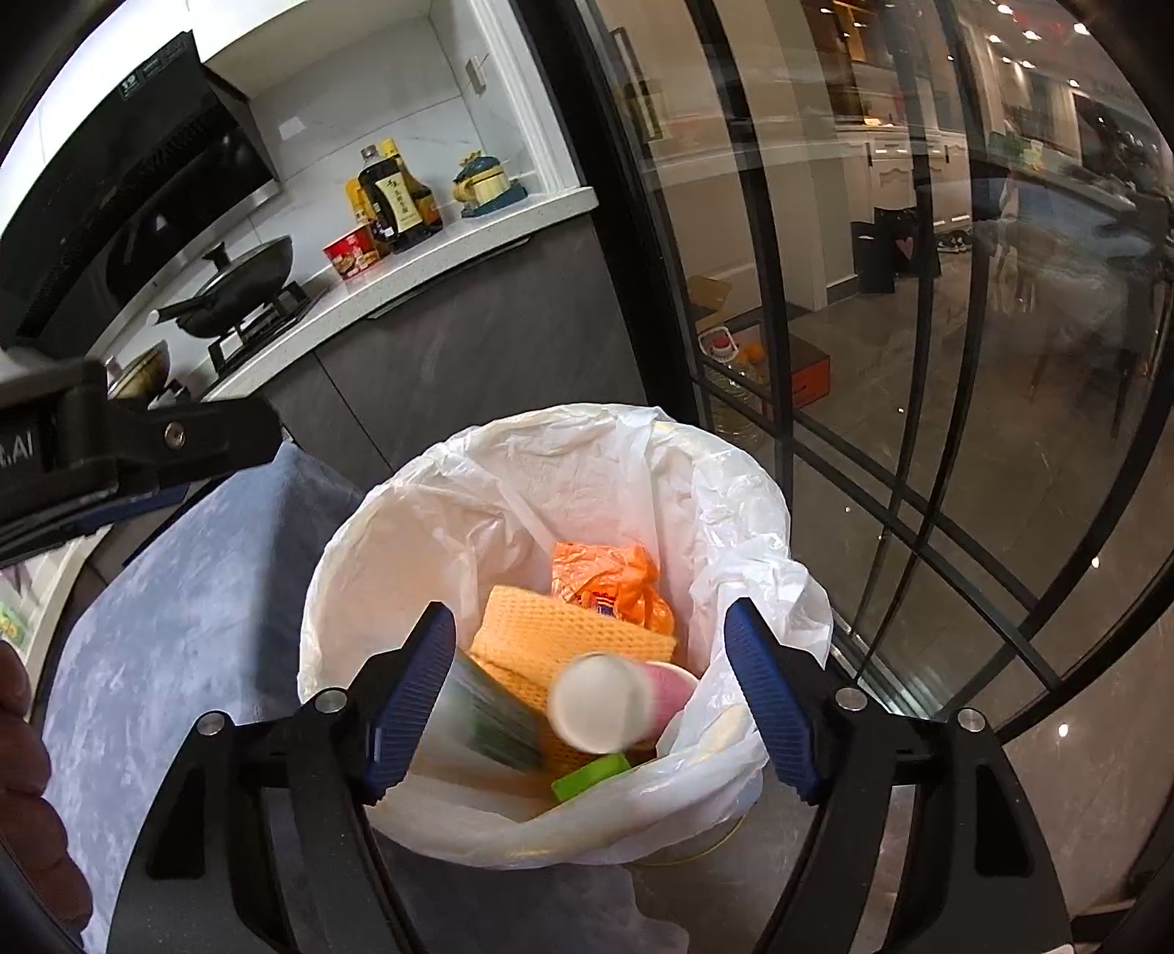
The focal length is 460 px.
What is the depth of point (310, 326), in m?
0.582
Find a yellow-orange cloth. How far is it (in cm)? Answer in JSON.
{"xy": [557, 630], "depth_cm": 30.4}
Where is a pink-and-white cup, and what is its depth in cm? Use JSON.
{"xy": [599, 700], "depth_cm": 19.5}
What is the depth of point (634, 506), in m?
0.297
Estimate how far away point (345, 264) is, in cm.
84.4
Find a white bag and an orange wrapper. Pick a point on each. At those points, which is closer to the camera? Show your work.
White bag: at (412, 514), depth ≈ 28.0 cm
Orange wrapper: at (608, 577), depth ≈ 32.7 cm
Depths: 28.0 < 32.7
Answer: white bag
